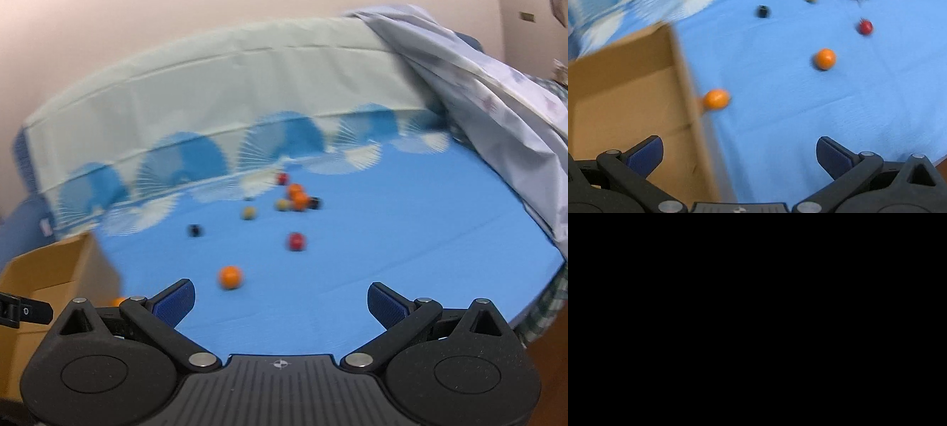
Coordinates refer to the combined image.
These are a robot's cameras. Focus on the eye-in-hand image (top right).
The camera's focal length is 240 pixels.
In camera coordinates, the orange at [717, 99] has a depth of 38 cm.
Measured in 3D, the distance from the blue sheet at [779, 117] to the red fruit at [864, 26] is 26 cm.
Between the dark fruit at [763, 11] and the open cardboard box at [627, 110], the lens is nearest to the open cardboard box.
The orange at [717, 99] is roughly 5 cm across.
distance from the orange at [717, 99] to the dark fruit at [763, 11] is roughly 22 cm
